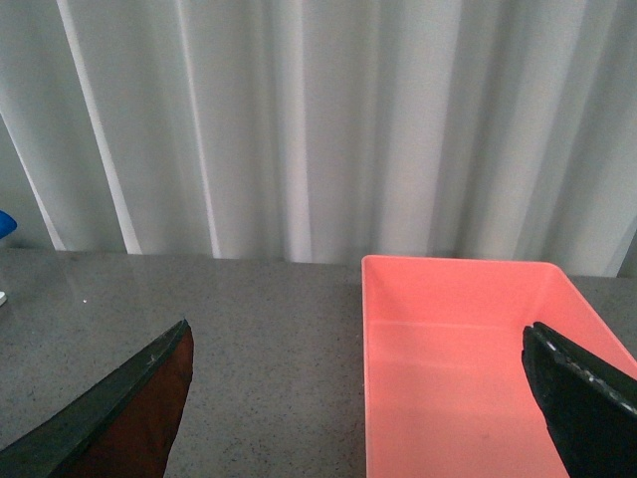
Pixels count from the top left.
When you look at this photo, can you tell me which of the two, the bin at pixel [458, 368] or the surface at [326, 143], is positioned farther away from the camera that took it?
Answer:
The surface at [326, 143].
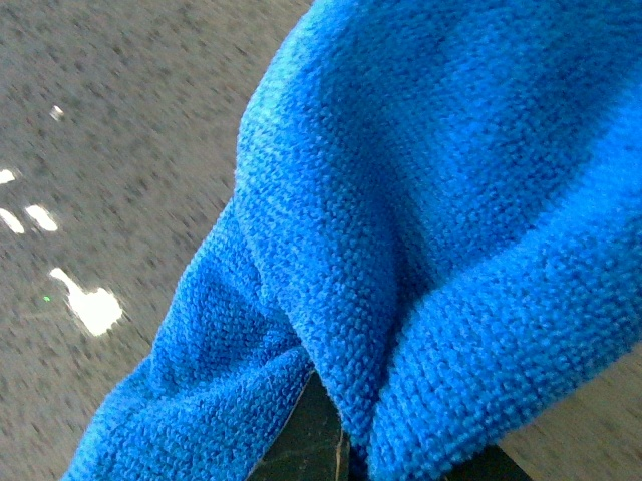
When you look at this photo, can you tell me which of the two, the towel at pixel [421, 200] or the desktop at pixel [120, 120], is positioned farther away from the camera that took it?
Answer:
The desktop.
